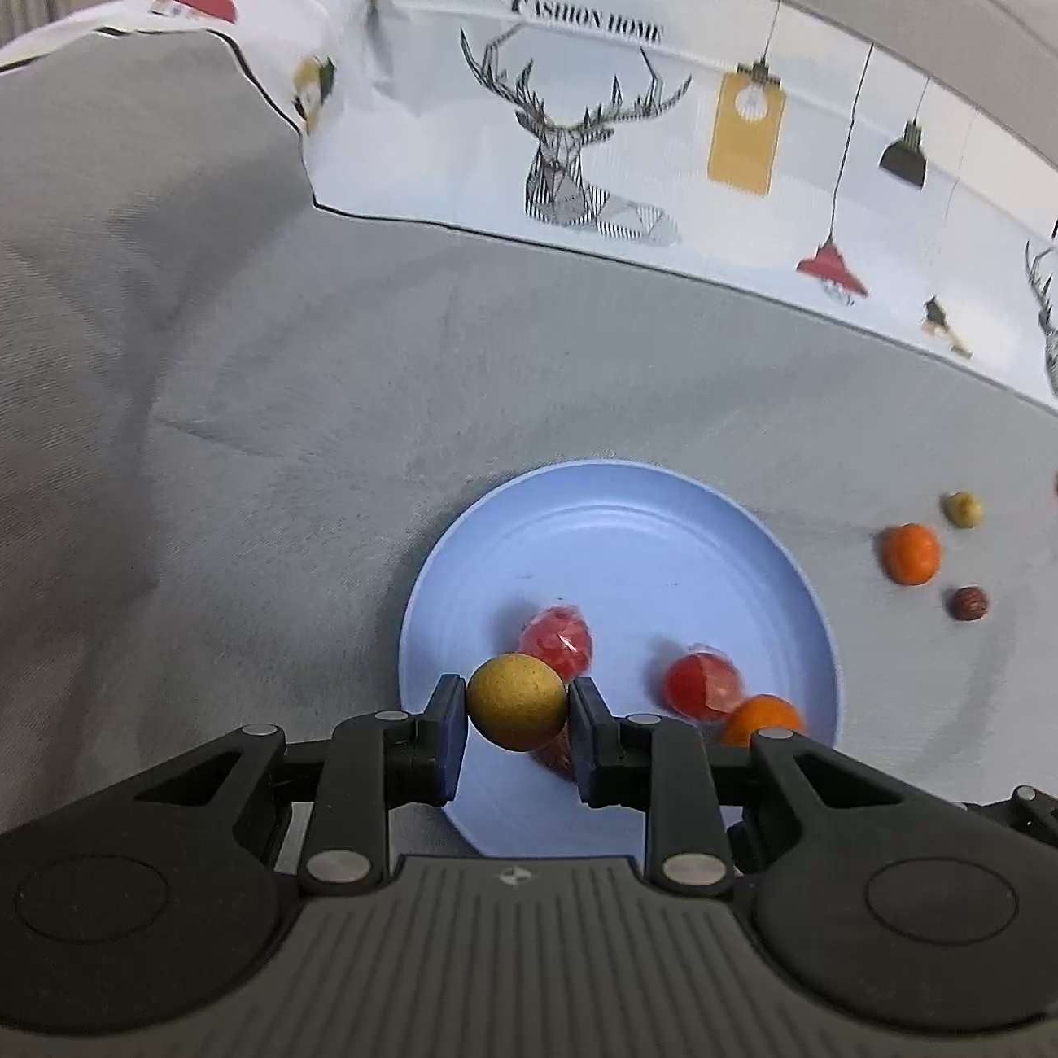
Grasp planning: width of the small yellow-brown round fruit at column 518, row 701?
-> 2.4 cm
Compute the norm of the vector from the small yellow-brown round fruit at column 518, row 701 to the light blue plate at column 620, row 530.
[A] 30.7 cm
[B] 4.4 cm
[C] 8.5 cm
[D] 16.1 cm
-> D
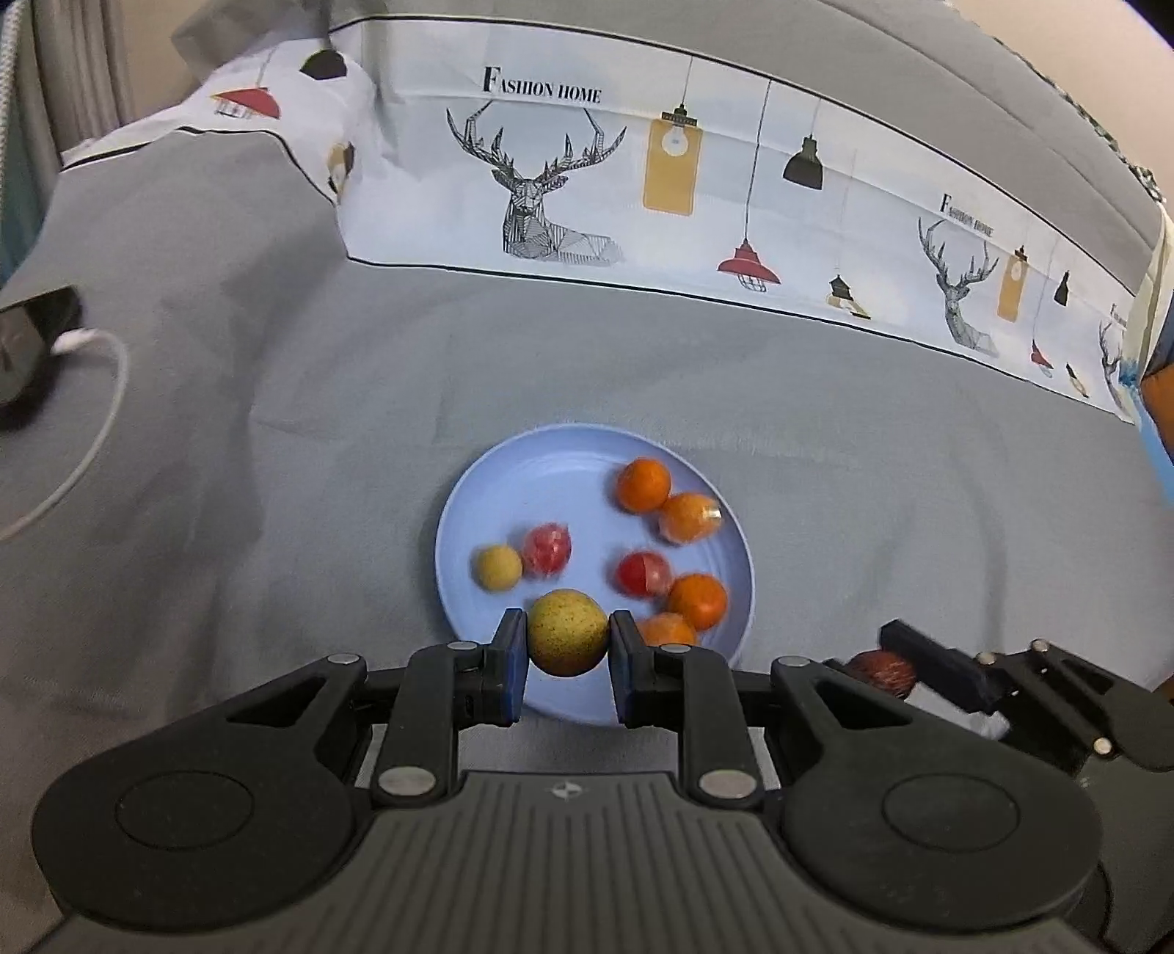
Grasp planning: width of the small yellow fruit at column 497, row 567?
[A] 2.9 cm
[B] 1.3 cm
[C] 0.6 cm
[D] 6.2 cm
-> A
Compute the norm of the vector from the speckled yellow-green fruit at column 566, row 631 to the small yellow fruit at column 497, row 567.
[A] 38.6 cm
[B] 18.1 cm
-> B
